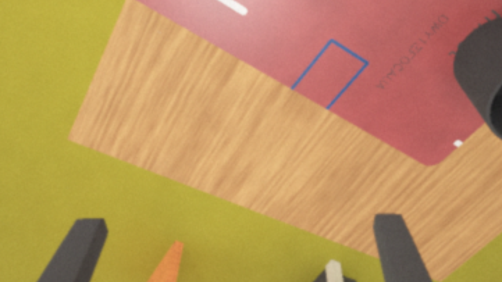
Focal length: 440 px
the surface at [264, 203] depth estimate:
52 cm
